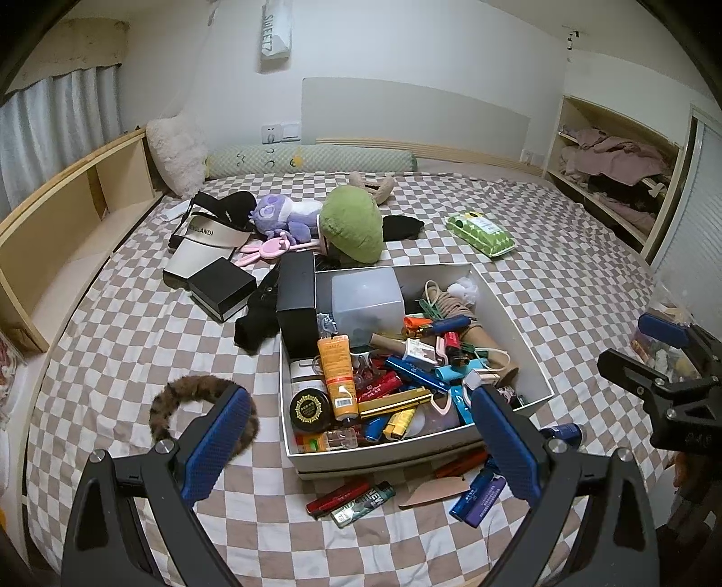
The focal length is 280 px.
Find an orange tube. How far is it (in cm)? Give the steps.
Position in the image: (338, 375)
Endpoints: (325, 381), (353, 377)
Apparent size = sqrt((353 - 325)**2 + (381 - 377)**2) = 28 px
Actual size ~ 3.1 cm
Distance = focal length * actual size / apparent size = 280 * 3.1 / 28 = 31.0 cm
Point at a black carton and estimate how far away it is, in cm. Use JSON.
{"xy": [295, 303], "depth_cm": 29.1}
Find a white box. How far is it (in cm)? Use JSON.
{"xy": [510, 325], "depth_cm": 34.5}
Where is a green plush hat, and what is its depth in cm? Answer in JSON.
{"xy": [351, 226], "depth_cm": 50.8}
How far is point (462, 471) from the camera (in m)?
0.299
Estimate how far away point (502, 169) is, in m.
1.199
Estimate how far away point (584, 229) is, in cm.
85.9
